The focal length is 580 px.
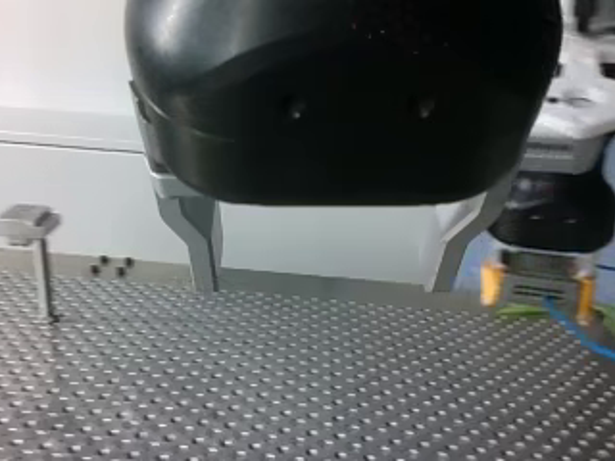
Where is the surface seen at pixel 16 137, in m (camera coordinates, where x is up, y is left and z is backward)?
(0.179, 0.559, -1.106)

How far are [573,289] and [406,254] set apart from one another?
33.12 inches

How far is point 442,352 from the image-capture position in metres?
0.550

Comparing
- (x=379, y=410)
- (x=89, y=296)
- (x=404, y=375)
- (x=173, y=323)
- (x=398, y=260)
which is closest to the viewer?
(x=379, y=410)

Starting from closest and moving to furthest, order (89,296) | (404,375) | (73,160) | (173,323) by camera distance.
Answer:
(404,375) → (173,323) → (89,296) → (73,160)

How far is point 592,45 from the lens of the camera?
0.266 meters

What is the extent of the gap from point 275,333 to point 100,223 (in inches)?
28.73

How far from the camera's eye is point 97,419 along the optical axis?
1.360ft

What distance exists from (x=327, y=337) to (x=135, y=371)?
0.182 meters

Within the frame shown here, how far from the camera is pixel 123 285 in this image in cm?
62.6

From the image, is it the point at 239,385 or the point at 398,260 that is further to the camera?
the point at 398,260

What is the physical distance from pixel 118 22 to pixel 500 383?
3.598 feet

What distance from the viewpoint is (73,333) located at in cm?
52.2

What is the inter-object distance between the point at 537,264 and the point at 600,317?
34.3cm

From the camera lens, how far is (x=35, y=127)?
1148 millimetres

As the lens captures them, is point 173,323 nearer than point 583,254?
No

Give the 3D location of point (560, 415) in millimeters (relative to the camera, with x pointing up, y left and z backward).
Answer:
(-147, -200, -471)

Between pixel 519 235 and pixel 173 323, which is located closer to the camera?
pixel 519 235

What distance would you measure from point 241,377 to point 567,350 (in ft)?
1.052

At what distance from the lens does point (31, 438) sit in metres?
0.390

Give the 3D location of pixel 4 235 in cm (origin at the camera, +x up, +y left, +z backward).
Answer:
(-0.4, 24.4, -46.1)

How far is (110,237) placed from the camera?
1174 millimetres

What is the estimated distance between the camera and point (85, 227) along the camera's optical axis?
1.166 metres
